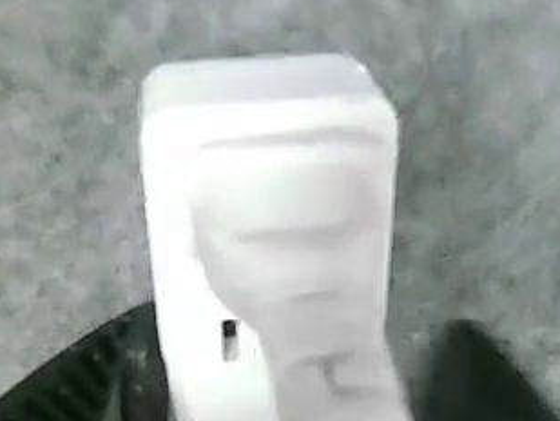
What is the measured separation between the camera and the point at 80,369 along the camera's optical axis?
4.22 inches

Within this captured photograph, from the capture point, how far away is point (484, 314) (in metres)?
0.135

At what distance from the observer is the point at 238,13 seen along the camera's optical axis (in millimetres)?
110

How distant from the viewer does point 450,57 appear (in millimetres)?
118

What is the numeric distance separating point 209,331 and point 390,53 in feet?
0.152

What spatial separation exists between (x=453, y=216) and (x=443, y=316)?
0.017 m

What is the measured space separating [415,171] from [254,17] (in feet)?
0.111

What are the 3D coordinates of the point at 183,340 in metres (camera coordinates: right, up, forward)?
(-0.013, -0.018, 0.110)

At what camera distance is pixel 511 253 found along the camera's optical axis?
0.433 ft

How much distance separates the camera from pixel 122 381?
10.9 centimetres

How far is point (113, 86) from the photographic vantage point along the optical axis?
0.360 feet

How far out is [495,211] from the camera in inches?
5.06

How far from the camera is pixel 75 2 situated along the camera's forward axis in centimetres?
10.5

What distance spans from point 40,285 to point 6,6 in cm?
4.0

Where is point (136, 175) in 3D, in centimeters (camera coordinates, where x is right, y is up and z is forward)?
(-2.0, 0.5, 11.5)

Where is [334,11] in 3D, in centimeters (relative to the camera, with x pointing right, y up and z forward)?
(0.7, 2.7, 11.2)
